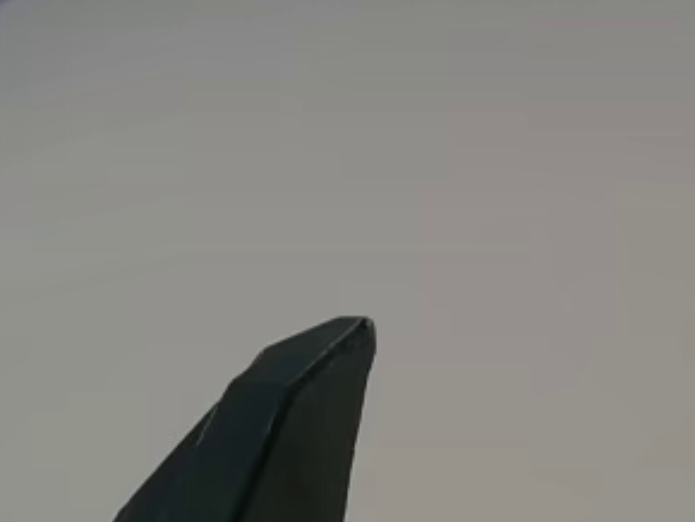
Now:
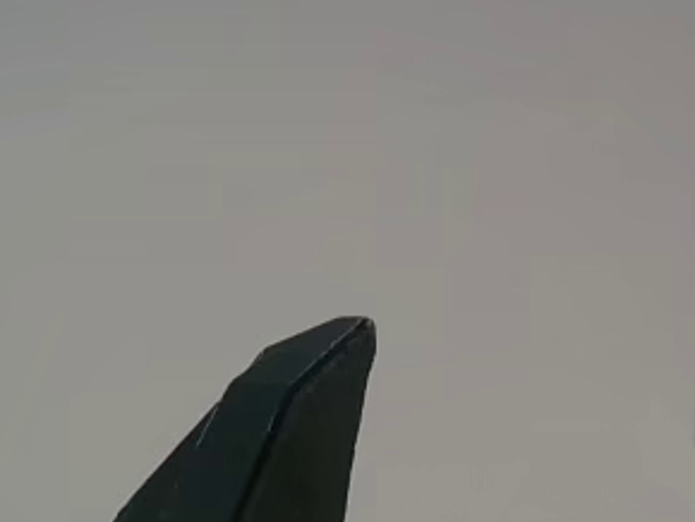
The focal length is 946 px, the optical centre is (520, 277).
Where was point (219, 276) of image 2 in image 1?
[576, 392]
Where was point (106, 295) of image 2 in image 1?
[470, 411]
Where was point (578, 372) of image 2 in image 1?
out of view
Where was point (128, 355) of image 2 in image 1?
[508, 480]
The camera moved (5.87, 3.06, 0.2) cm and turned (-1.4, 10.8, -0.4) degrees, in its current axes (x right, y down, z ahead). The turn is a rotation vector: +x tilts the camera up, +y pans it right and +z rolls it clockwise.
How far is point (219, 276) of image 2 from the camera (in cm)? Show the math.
Match in image 1: (576, 392)
Lens distortion: small
Without the rotation = (576, 392) rotated by (1.4, -10.8, 0.4) degrees = (396, 369)
Shift in x = 396 - 219 = 177 px
Pixels from centre = 396 - 520 = -124 px
Depth = (focal length × move right - pixels from centre × move ahead) / shift = (946 × 5.87 - (-124) × 0.2) / 177 = (5553.02 - (-24.8)) / 177 = 5577.82 / 177 = 31.5 cm
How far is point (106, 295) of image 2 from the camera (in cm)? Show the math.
Match in image 1: (470, 411)
Lens distortion: small
Without the rotation = (470, 411) rotated by (1.4, -10.8, 0.4) degrees = (287, 390)
Shift in x = 287 - 106 = 181 px
Pixels from centre = 287 - 520 = -233 px
Depth = (focal length × move right - pixels from centre × move ahead) / shift = (946 × 5.87 - (-233) × 0.2) / 181 = (5553.02 - (-46.6)) / 181 = 5599.62 / 181 = 30.9 cm
